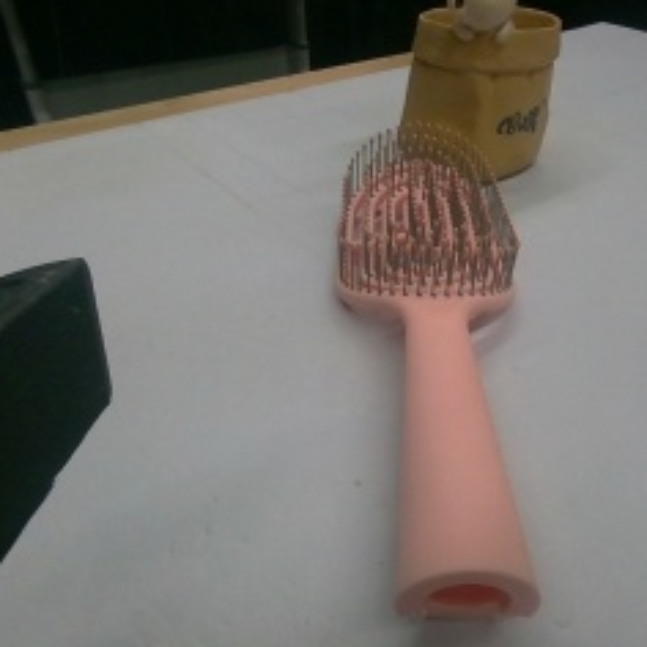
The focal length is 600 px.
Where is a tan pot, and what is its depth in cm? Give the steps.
Location: (481, 78)
Edge pixels: (408, 75), (546, 98)
Size in pixels = sqrt((546 - 408)**2 + (98 - 75)**2) = 140 px
Physical size ~ 7.3 cm
Distance = focal length * physical size / size in pixels = 600 * 7.3 / 140 = 31.3 cm
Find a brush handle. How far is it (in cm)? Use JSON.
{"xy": [464, 560], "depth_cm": 11.8}
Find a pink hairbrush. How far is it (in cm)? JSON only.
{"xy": [426, 231], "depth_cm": 23.3}
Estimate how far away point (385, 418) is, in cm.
18.9
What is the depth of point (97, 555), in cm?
15.0
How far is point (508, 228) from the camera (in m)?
0.251
